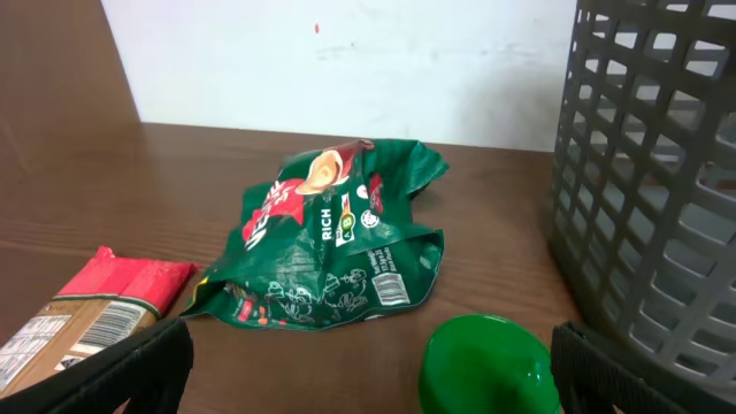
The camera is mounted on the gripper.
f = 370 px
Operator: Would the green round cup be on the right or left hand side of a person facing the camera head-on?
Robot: Left
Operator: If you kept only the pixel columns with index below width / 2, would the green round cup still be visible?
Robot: No
